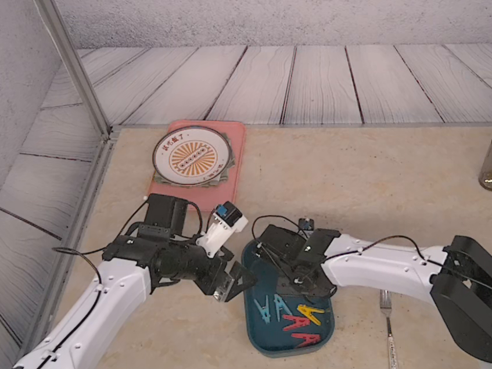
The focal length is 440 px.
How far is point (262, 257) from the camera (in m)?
0.732
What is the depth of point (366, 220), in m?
1.037
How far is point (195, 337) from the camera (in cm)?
86.7
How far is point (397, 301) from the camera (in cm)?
91.5
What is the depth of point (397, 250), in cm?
58.3
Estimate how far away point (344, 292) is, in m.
0.908
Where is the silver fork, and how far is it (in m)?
(386, 305), 0.905 m
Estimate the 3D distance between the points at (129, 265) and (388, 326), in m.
0.539
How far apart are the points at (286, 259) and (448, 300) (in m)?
0.269
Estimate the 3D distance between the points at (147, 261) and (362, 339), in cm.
49.0
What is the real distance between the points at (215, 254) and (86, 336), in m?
0.278
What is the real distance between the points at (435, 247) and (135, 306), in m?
0.387
